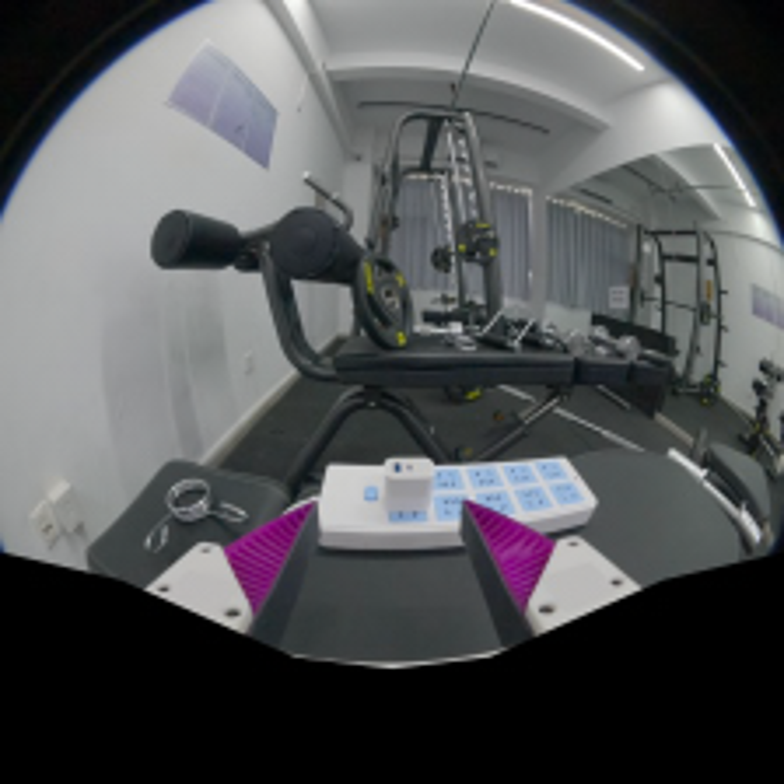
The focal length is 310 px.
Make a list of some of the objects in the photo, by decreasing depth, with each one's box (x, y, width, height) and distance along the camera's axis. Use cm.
1. gray curtain: [550, 203, 84, 112], 396.4 cm
2. gray curtain: [388, 178, 140, 123], 387.9 cm
3. black weight plate: [430, 248, 22, 25], 324.2 cm
4. black weight plate: [444, 385, 39, 17], 202.1 cm
5. black weight plate: [354, 256, 59, 94], 71.5 cm
6. black weight bench: [150, 210, 518, 284], 47.9 cm
7. white power strip: [318, 458, 280, 92], 27.9 cm
8. metal spring collar: [144, 480, 104, 73], 27.8 cm
9. white charger plug: [385, 458, 49, 53], 26.2 cm

